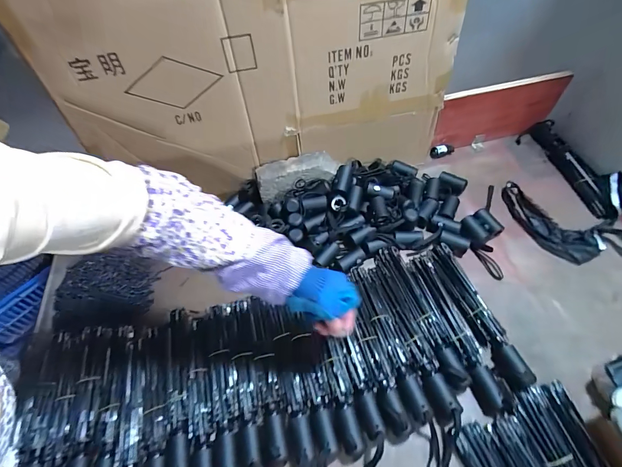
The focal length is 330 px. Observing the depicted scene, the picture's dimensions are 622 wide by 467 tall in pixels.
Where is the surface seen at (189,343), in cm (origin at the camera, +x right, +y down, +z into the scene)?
(-21.8, 19.8, 57.7)

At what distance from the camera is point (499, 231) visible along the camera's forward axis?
2.255 feet

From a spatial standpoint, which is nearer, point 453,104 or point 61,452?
point 61,452

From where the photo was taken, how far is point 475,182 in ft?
2.558

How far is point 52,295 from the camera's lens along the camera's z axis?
2.211 ft

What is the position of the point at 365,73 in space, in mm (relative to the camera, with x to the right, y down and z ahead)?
(102, -304, 620)

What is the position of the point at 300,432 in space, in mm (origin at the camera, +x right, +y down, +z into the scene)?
(-16, 297, 484)

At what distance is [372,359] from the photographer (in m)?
0.544

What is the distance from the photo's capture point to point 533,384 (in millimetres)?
516

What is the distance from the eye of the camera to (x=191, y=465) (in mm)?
480

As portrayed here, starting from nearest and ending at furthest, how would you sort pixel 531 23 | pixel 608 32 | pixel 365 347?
pixel 365 347, pixel 608 32, pixel 531 23

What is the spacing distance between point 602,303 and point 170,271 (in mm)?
840

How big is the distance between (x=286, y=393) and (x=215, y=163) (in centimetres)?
47.1

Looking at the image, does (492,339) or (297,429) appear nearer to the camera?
(297,429)

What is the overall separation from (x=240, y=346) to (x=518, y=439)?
1.466ft

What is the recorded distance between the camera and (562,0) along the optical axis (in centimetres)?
72.5

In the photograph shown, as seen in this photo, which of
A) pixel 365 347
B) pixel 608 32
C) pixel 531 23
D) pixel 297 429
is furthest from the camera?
pixel 531 23

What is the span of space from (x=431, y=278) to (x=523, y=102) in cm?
48.4

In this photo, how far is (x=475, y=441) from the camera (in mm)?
484

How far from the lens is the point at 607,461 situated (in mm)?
461

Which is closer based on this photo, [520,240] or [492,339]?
[492,339]

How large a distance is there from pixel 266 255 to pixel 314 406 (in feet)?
0.886

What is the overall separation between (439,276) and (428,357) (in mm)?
165
